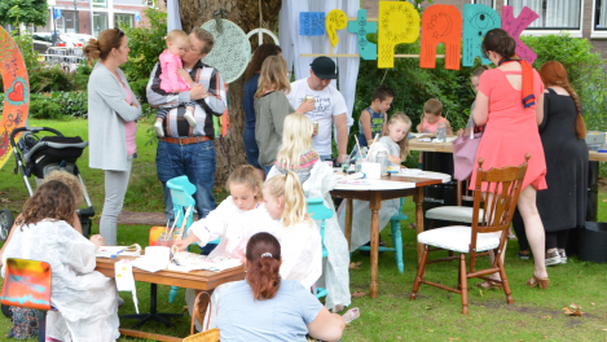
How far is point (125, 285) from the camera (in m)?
4.262
